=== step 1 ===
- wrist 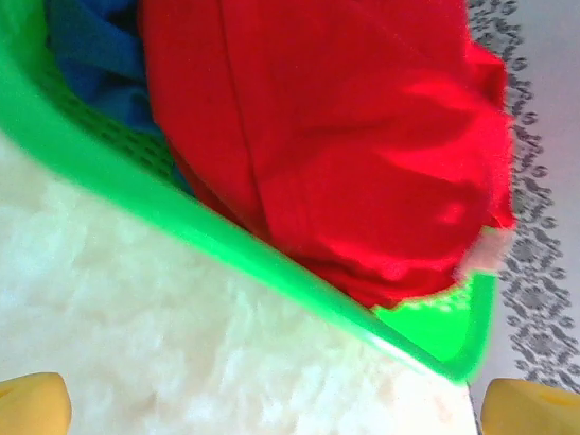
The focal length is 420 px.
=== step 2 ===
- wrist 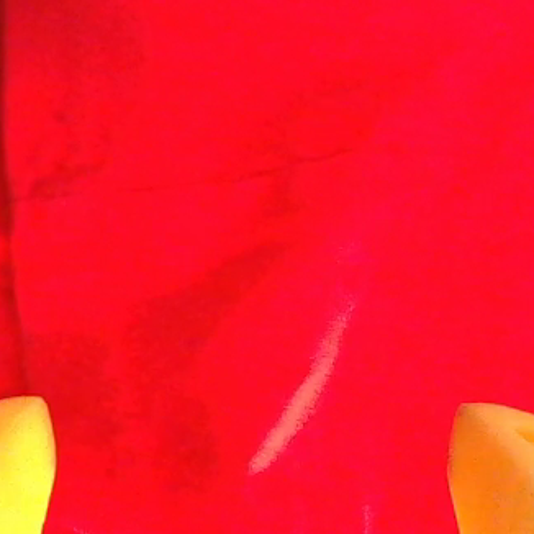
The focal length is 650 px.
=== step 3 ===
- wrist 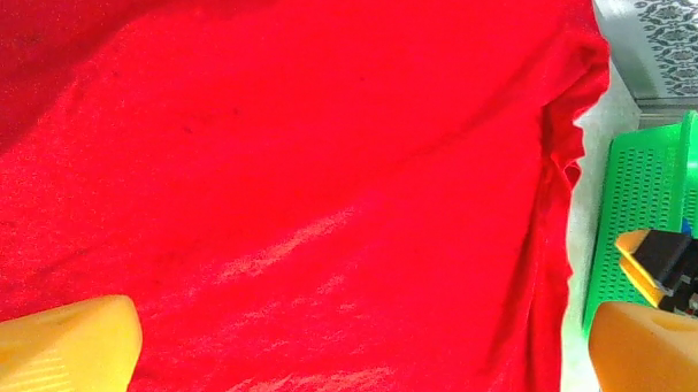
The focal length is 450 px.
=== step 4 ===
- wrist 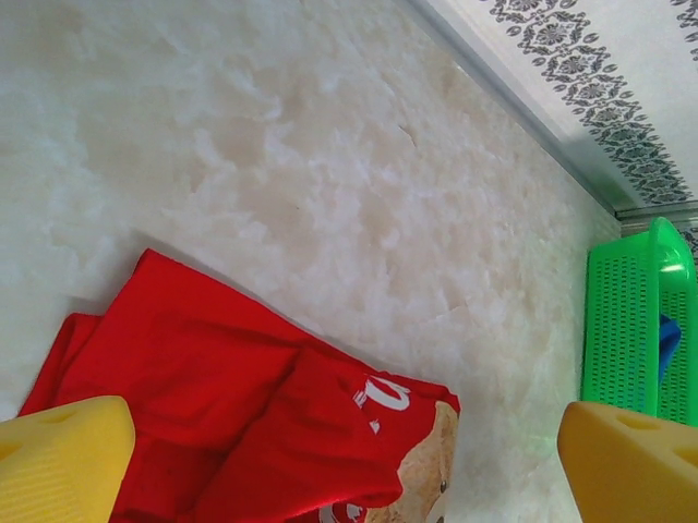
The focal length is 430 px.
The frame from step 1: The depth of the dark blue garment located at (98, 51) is 18.2 centimetres.
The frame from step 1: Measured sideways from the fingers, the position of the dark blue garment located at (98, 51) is 7.8 centimetres to the left.
